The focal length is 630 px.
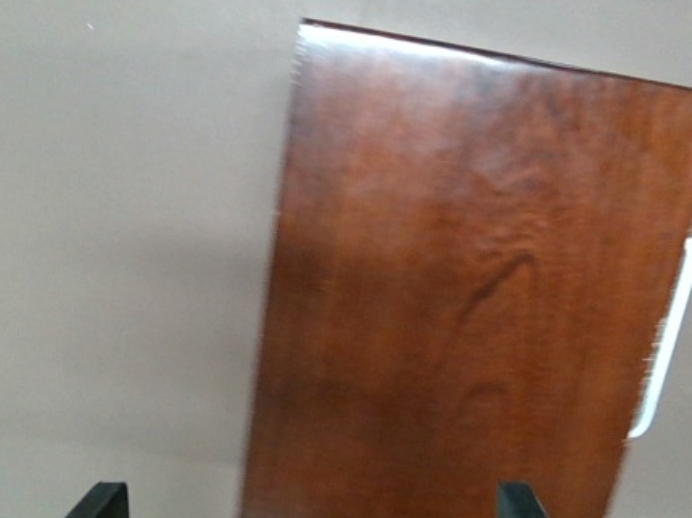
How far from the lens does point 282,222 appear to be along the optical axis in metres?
0.38

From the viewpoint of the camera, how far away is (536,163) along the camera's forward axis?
0.37 meters

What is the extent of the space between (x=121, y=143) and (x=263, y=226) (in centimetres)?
14.9

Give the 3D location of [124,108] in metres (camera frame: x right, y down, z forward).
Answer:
(-0.200, -0.136, 0.567)

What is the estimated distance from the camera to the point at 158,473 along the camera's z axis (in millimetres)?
650

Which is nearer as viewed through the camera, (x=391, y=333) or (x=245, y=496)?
(x=391, y=333)

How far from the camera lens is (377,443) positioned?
0.41 metres

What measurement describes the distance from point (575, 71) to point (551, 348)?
6.74 inches

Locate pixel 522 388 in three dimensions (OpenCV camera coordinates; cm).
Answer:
(11.6, 8.5, 40.6)

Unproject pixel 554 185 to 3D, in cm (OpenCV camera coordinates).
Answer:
(12.6, -4.4, 37.6)

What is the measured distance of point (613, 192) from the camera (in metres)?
0.38

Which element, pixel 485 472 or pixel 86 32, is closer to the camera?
pixel 485 472

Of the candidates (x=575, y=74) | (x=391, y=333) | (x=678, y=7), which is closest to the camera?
(x=575, y=74)

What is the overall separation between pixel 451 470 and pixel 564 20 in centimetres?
39.9

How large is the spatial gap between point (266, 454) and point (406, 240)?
0.17 m

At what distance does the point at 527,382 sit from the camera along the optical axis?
40.5 centimetres

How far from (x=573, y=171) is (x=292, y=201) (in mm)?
171

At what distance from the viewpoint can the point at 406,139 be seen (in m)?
0.37

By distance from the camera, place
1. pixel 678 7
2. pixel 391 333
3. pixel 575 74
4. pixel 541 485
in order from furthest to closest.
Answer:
pixel 678 7, pixel 541 485, pixel 391 333, pixel 575 74

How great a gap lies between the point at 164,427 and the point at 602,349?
0.44 m

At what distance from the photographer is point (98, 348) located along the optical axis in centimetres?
61.9

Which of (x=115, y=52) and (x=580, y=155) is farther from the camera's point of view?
(x=115, y=52)

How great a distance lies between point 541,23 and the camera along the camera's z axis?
55.3cm
